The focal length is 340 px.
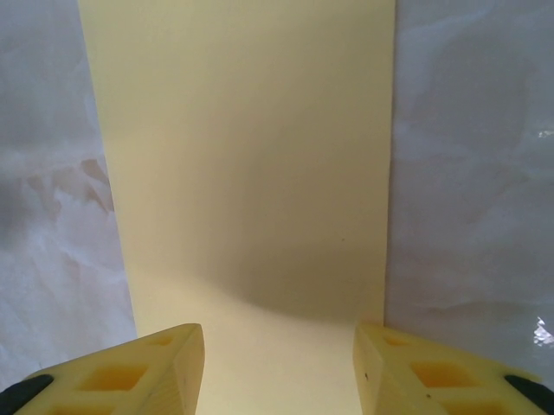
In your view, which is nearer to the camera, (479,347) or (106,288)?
(479,347)

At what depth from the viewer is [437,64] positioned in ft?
0.242

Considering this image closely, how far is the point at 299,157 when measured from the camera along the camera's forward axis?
0.091 meters

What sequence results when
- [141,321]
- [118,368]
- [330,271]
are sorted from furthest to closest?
1. [141,321]
2. [330,271]
3. [118,368]

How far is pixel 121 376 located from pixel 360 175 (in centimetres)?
7.1

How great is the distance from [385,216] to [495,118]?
1.26 inches

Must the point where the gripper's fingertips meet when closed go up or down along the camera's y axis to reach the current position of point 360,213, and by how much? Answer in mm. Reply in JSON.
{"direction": "up", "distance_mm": 35}

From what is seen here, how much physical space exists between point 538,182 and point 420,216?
25 mm

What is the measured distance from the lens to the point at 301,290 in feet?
0.333

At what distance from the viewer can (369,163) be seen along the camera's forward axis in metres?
0.085

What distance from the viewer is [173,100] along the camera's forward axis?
0.103m

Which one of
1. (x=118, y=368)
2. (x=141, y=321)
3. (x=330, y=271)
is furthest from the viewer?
(x=141, y=321)

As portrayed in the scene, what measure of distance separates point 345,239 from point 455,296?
3.1cm

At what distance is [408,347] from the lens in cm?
7.4

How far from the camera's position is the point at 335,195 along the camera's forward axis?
9.0 cm

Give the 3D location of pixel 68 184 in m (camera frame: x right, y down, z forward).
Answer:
(-0.081, -0.010, 0.131)

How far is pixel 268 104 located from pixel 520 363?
3.57 inches

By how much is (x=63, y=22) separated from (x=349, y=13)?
95 mm

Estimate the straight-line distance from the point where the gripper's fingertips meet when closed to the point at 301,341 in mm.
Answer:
15

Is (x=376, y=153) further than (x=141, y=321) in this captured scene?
No

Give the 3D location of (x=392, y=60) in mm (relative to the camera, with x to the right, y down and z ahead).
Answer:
(26, -34, 77)

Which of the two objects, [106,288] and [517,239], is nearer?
[517,239]

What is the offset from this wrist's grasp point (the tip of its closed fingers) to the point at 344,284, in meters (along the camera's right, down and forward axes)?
(0.018, -0.015, 0.002)

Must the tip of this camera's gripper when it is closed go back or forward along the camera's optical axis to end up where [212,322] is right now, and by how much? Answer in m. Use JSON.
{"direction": "forward", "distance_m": 0.026}

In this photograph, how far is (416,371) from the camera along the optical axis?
0.229 feet

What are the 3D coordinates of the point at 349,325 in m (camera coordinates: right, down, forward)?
(0.021, 0.033, 0.098)

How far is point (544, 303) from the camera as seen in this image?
77 mm
